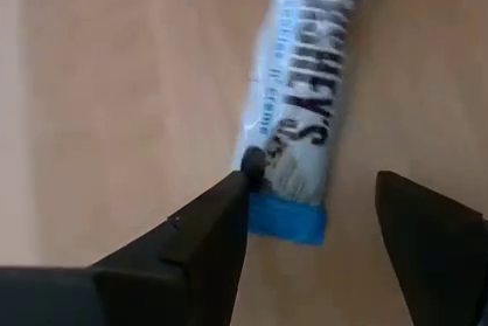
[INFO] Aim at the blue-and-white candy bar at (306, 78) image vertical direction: up
